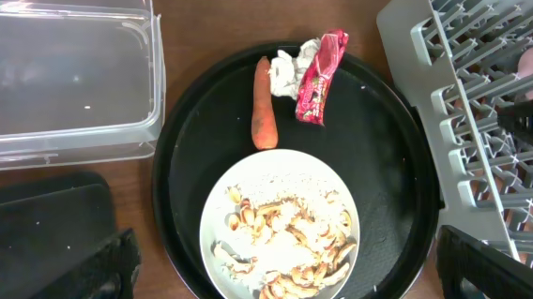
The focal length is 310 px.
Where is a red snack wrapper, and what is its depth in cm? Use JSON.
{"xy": [317, 79], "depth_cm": 39.5}
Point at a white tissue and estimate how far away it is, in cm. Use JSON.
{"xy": [287, 68], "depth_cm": 39.8}
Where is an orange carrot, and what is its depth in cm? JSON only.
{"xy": [265, 136], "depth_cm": 36.3}
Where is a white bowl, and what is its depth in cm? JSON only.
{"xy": [273, 162], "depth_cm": 36.6}
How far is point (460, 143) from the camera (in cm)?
38.0
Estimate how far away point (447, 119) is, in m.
0.387
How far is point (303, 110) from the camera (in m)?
0.388
